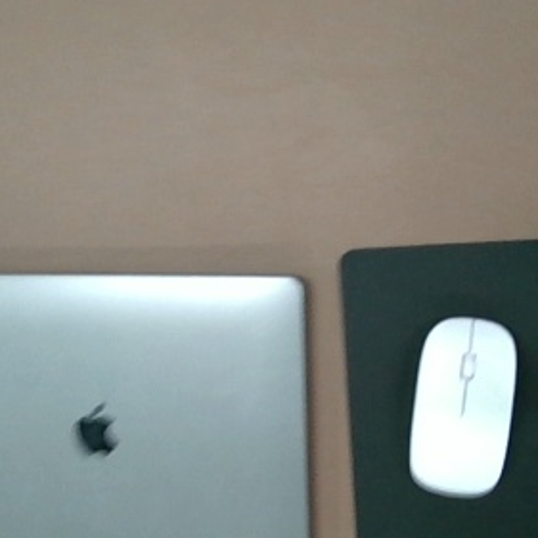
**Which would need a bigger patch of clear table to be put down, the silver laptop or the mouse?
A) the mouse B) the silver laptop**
B)

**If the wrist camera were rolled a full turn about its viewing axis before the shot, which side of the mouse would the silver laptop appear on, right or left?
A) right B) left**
B)

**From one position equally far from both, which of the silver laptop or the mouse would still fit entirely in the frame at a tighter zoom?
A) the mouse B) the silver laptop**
A)

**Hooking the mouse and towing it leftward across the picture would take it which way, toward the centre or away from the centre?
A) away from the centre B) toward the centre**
B)

